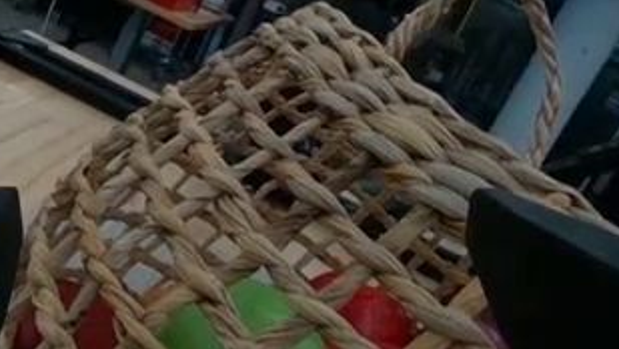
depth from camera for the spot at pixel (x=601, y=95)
roughly 192.2 inches

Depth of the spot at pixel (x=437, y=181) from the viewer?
roughly 7.0 inches

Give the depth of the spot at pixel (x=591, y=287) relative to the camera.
roughly 3.4 inches

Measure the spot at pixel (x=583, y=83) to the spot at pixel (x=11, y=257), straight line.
roughly 205.6 inches

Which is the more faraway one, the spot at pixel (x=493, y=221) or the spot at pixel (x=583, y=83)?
the spot at pixel (x=583, y=83)

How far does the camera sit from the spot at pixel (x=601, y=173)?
roughly 30.4 inches

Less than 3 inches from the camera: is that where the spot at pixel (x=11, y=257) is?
no

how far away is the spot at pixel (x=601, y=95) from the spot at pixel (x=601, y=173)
roughly 176.5 inches

